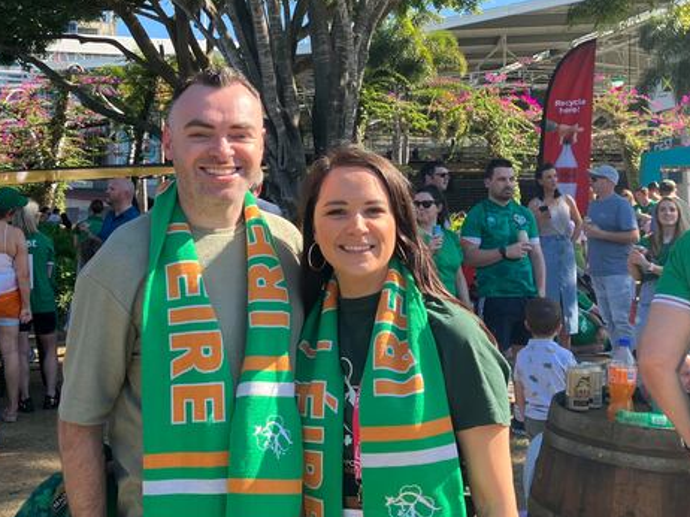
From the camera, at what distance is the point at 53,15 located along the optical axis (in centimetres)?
1405

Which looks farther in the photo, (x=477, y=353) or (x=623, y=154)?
(x=623, y=154)

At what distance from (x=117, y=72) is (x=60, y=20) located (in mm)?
11399

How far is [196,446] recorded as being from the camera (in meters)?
1.76

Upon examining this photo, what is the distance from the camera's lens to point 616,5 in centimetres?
1415

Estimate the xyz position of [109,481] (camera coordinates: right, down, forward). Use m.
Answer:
(-0.47, 0.45, 1.91)

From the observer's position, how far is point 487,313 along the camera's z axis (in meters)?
6.79

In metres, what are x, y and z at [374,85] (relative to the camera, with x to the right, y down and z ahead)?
(0.73, -4.39, 24.39)

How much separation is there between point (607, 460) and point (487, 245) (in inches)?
151

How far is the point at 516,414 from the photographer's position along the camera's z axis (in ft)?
19.8

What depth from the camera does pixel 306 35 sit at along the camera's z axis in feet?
47.6

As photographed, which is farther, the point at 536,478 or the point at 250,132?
the point at 536,478

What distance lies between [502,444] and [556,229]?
6475mm

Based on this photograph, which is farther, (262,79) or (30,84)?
(30,84)

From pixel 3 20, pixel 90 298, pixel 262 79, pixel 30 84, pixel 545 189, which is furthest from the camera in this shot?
pixel 30 84

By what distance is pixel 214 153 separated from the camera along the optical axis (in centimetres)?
186

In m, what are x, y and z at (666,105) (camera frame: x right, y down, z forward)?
(14.06, -6.77, 43.53)

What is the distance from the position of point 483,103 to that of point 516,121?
1740 millimetres

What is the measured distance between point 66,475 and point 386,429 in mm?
622

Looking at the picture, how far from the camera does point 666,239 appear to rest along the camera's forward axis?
313 inches

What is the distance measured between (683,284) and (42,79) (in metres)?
27.4

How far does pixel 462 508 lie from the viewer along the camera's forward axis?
183 cm

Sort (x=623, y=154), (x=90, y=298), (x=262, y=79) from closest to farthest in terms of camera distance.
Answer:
(x=90, y=298) → (x=262, y=79) → (x=623, y=154)
